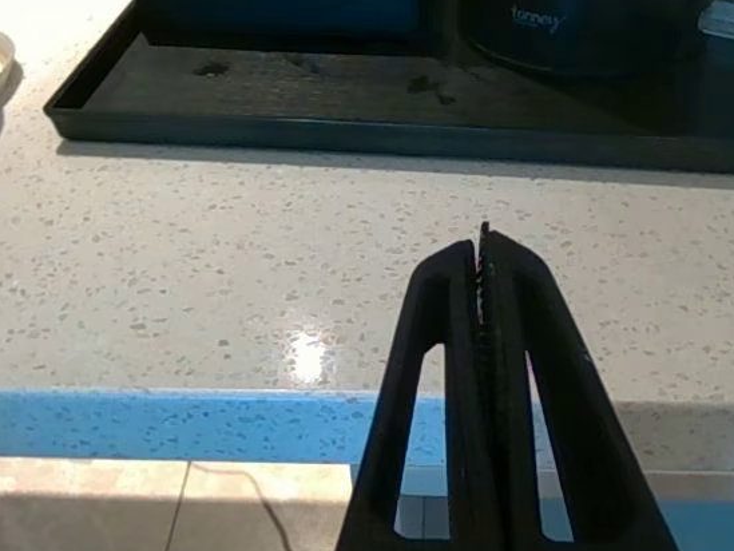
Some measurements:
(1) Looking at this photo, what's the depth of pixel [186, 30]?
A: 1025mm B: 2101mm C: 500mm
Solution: C
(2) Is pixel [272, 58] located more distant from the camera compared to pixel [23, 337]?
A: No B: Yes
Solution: B
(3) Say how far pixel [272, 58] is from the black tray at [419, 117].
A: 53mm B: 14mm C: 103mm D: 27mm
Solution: C
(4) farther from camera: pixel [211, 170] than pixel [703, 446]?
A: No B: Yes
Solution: B
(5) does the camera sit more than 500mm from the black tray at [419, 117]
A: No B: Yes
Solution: A
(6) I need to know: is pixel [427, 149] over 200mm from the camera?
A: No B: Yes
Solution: B
